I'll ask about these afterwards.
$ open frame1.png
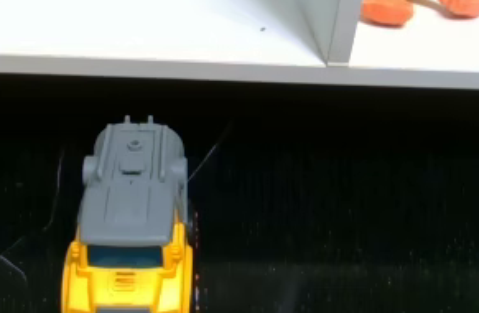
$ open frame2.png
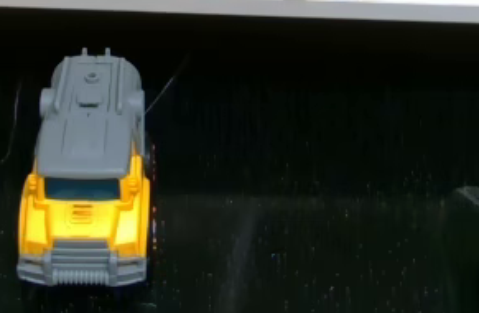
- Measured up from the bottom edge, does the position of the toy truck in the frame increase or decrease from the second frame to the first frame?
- Decrease
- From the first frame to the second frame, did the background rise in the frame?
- Yes
